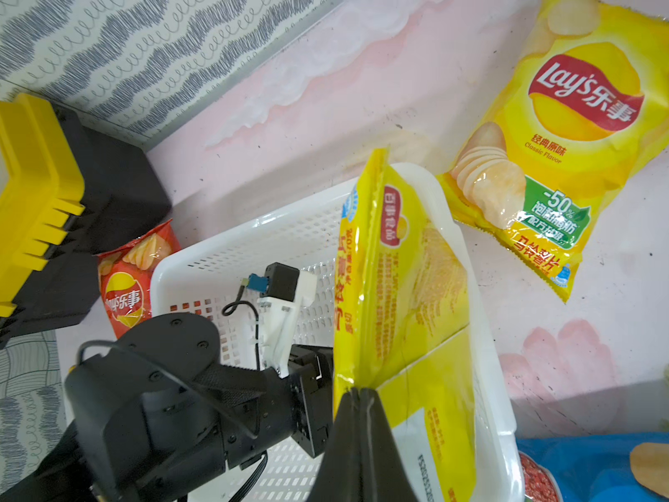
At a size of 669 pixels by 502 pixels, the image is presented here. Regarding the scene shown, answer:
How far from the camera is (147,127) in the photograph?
1.774ft

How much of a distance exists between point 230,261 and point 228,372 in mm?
195

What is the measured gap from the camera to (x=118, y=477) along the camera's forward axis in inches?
6.43

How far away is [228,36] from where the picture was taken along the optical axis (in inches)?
16.50

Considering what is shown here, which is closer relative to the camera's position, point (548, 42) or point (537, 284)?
point (548, 42)

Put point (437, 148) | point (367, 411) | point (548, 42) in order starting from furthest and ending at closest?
1. point (437, 148)
2. point (548, 42)
3. point (367, 411)

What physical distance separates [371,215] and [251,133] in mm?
394

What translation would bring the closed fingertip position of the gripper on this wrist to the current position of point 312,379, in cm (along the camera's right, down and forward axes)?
(-2.5, 4.6, 13.1)

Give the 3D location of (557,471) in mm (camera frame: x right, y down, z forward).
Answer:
(181, 166, 216)

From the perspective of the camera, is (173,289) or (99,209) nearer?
(173,289)

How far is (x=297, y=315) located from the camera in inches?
10.21

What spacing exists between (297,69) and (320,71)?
40mm

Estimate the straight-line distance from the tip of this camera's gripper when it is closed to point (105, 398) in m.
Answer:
0.132

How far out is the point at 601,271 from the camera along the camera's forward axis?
247 mm

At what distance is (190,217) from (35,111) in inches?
8.35

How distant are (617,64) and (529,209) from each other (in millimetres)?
119

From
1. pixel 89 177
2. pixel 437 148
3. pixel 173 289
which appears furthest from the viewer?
pixel 89 177

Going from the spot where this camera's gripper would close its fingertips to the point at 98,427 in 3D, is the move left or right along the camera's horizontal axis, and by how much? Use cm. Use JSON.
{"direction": "left", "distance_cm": 12.0}

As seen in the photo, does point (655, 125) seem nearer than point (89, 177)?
Yes

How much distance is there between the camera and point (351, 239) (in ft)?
0.354

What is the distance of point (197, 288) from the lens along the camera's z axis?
1.255 feet

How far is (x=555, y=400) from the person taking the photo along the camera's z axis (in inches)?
10.21

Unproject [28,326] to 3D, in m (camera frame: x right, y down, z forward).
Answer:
(-0.506, 0.117, 0.513)

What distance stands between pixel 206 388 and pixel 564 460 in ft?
0.926

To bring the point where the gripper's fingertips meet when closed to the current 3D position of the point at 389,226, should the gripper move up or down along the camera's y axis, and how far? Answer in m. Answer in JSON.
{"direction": "up", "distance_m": 0.058}

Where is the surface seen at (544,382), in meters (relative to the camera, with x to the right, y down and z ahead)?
(0.208, 0.121, 0.264)

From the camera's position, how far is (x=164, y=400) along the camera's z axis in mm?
162
